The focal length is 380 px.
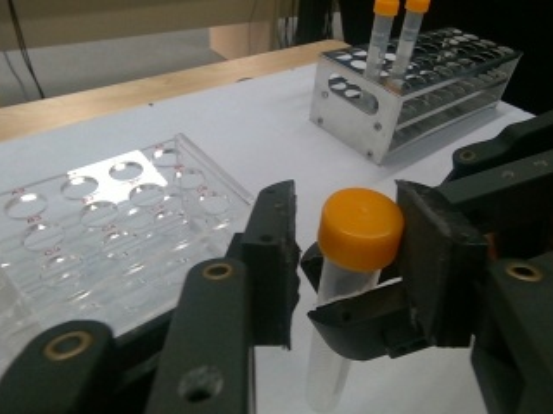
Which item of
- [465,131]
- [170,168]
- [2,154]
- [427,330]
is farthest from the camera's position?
[465,131]

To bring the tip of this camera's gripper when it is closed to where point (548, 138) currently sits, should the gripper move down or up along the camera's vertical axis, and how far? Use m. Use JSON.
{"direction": "up", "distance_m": 0.025}

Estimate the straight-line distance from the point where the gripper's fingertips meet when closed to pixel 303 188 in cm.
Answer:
21.1

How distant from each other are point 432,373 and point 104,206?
198mm

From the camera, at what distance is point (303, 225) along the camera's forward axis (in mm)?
288

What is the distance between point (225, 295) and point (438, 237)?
40mm

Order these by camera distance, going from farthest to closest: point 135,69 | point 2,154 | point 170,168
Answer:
point 135,69 > point 2,154 > point 170,168

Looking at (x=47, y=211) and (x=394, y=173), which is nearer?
(x=47, y=211)

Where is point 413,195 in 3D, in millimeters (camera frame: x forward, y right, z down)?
(90, 34, -3)

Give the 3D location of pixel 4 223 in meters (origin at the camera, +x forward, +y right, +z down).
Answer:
(0.178, -0.121, 0.007)

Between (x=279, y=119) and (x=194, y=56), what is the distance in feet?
6.778

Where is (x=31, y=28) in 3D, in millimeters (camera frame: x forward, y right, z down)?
(1267, -782, -576)

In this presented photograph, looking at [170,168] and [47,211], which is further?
[170,168]

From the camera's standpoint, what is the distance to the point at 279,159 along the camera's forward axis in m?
0.351

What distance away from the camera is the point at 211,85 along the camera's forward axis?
494mm

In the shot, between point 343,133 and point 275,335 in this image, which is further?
point 343,133

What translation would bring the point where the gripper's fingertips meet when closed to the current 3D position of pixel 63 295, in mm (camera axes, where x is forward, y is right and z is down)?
(44, -103, 33)

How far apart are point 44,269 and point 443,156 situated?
1.154 feet

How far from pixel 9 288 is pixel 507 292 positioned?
0.540 ft

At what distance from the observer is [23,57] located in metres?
1.289

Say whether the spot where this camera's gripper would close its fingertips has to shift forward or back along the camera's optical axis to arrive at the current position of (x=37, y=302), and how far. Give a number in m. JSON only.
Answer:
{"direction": "forward", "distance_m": 0.041}

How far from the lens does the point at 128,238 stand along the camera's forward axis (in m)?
0.178

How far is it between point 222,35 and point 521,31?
5.567ft

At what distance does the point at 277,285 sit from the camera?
0.254ft

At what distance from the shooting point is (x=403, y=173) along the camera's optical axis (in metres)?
0.348

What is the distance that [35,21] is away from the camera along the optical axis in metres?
1.264

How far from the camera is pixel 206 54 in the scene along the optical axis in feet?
7.487
